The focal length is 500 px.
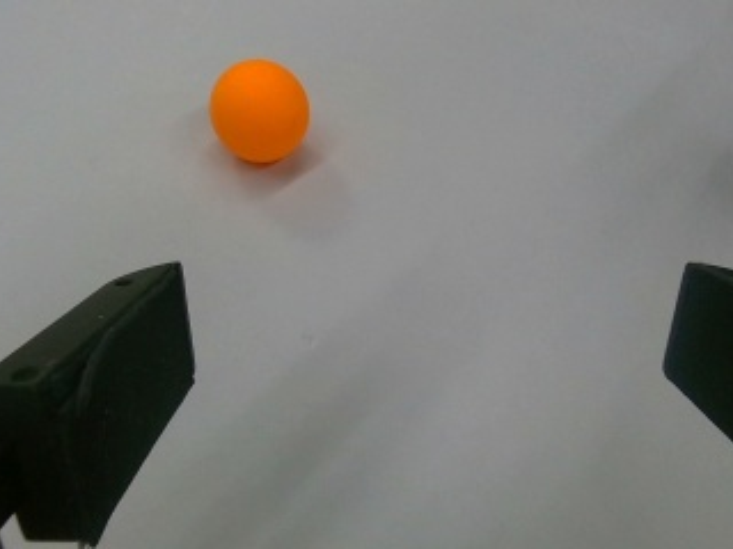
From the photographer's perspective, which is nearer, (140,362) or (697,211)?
(140,362)

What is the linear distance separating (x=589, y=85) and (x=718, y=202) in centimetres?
9.2

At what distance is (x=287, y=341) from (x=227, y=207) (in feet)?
0.214

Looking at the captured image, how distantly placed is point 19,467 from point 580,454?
0.160 m

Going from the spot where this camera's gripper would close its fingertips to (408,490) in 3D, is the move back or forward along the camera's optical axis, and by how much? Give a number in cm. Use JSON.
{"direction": "forward", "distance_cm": 4.1}

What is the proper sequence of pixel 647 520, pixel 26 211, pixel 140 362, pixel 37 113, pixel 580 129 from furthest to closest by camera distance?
pixel 580 129, pixel 37 113, pixel 26 211, pixel 647 520, pixel 140 362

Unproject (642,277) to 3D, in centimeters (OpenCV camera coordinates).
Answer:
(11.8, 0.1, 20.9)

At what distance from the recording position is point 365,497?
0.498ft

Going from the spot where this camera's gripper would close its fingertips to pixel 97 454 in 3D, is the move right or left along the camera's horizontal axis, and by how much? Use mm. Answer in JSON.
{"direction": "left", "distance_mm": 47}

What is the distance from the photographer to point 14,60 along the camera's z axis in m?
0.235

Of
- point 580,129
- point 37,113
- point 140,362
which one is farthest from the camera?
point 580,129

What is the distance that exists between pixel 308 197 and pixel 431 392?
9.6cm

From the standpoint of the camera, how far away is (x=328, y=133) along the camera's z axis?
9.14 inches

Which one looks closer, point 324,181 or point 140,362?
point 140,362

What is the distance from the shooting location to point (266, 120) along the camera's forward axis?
192 millimetres

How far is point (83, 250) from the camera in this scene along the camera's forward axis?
187 millimetres

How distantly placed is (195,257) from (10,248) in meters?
0.067

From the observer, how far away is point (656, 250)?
0.218 m

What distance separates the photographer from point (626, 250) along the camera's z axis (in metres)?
0.216

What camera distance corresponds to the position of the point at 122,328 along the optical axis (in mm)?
72

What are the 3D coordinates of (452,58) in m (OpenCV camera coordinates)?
(0.047, -0.119, 0.272)

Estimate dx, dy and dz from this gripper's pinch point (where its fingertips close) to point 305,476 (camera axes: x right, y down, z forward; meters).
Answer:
(-0.030, 0.055, 0.040)

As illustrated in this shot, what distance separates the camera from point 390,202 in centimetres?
21.4

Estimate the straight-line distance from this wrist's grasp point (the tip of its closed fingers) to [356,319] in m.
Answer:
0.072

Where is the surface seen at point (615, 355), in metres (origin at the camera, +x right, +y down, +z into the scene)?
(0.095, 0.031, 0.187)

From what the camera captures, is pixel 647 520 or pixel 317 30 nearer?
pixel 647 520

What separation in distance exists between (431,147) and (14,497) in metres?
0.208
